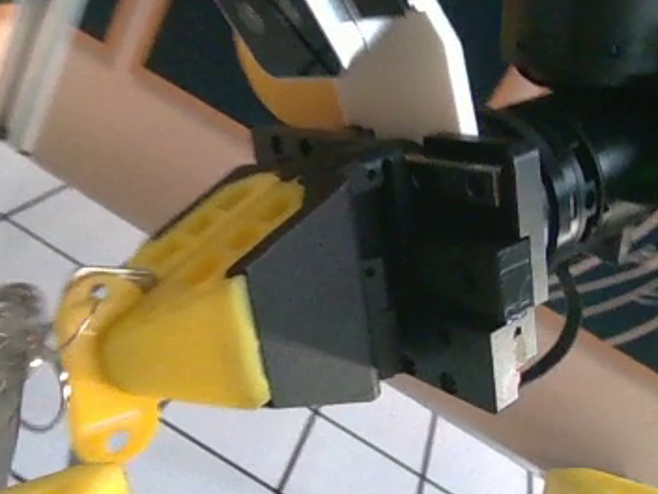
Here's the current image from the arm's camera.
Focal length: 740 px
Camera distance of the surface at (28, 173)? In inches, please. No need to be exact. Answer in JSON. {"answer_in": 26}
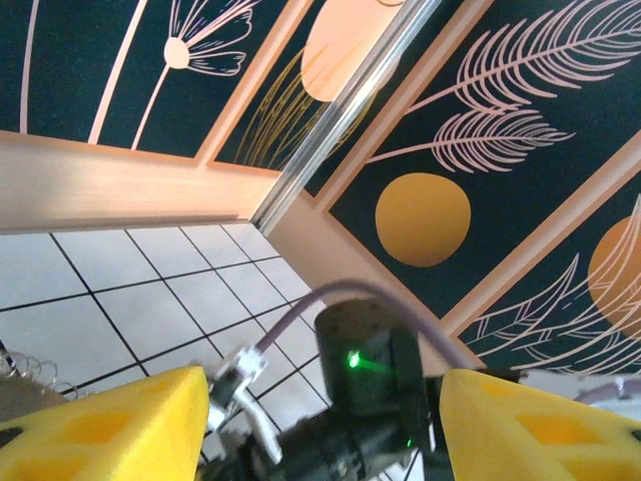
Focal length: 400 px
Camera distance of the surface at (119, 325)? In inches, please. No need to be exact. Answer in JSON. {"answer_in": 17}
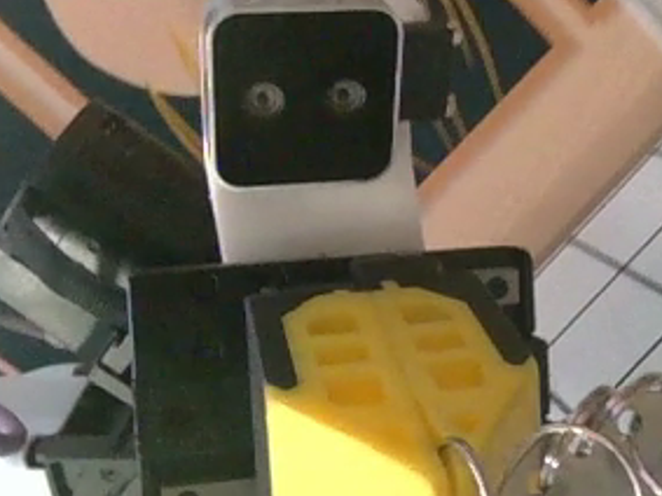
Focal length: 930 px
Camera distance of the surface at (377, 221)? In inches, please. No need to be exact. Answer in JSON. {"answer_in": 9}
